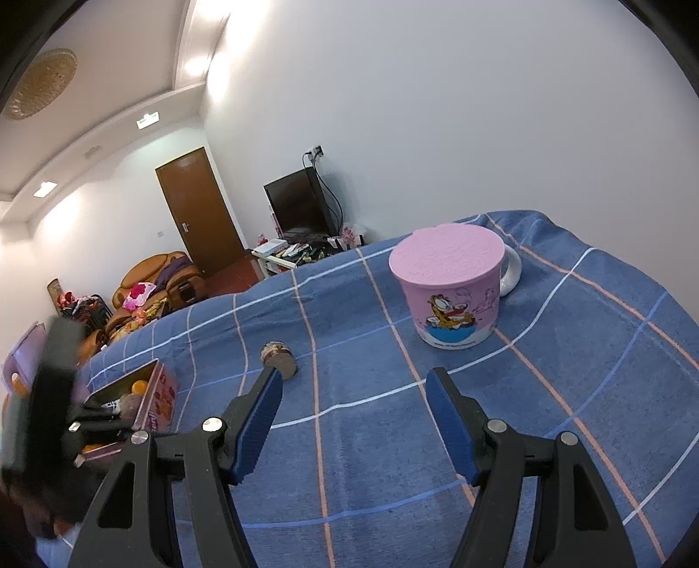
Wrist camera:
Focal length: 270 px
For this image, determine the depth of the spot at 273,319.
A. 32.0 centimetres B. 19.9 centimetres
A.
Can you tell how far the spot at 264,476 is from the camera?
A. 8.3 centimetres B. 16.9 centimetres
B.
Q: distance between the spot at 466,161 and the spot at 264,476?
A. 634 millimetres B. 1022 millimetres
B.
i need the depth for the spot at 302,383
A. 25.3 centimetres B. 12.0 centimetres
A.
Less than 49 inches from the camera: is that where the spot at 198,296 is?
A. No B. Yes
A.
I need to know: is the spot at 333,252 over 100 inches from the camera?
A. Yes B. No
B.
